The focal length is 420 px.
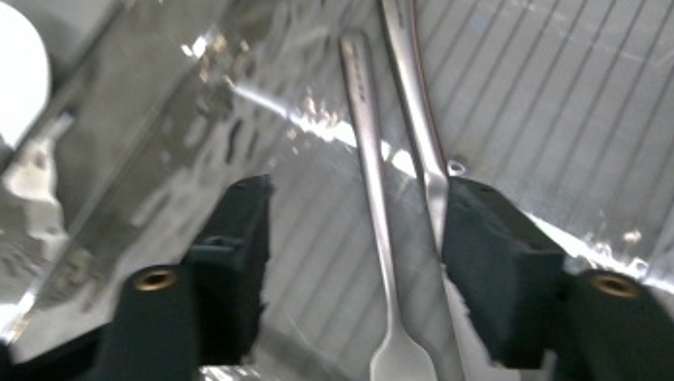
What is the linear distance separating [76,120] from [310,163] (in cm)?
8.8

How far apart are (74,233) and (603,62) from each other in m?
0.215

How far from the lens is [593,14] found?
18.0 centimetres

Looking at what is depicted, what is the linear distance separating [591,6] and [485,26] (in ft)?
0.144

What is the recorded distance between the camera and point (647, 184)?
162 mm

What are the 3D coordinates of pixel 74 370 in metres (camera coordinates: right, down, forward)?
(-0.039, 0.027, 0.060)

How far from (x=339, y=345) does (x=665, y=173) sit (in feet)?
0.452

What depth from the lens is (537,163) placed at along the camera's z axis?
0.168 metres

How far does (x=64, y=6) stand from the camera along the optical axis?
0.217 metres

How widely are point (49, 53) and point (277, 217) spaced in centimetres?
15.7

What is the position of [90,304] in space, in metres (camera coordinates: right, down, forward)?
(-0.105, 0.049, 0.174)

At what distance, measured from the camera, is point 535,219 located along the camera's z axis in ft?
0.536

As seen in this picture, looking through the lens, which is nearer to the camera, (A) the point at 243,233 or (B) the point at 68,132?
(A) the point at 243,233

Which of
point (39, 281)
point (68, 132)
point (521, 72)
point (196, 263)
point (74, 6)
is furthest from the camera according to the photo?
point (74, 6)

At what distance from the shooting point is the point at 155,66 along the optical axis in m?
0.141

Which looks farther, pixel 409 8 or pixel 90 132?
pixel 409 8

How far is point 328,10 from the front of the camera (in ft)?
0.563

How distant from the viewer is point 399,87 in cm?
17.8

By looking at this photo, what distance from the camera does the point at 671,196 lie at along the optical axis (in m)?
0.161

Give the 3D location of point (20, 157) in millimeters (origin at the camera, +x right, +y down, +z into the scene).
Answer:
(-88, -9, 112)

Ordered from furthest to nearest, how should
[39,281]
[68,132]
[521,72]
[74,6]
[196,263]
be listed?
[74,6] → [521,72] → [39,281] → [68,132] → [196,263]

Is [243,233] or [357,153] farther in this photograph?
[357,153]

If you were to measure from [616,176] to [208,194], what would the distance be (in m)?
0.155
